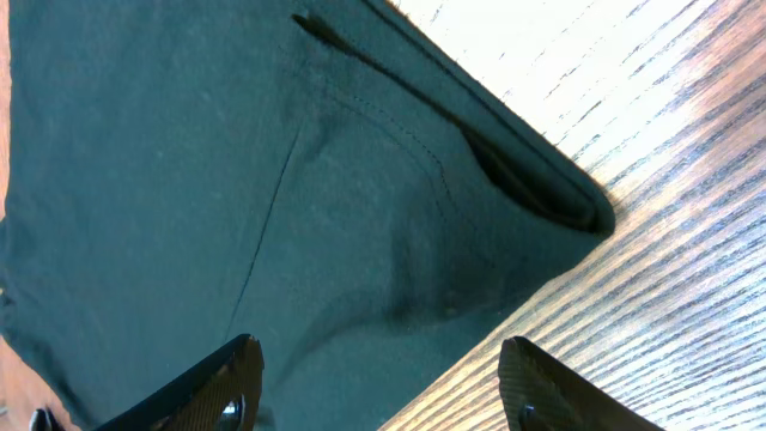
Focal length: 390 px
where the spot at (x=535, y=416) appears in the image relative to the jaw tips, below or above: below
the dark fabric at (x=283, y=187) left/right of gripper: left
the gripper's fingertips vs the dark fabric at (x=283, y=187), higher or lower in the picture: lower
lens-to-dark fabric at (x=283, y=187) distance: 180 millimeters
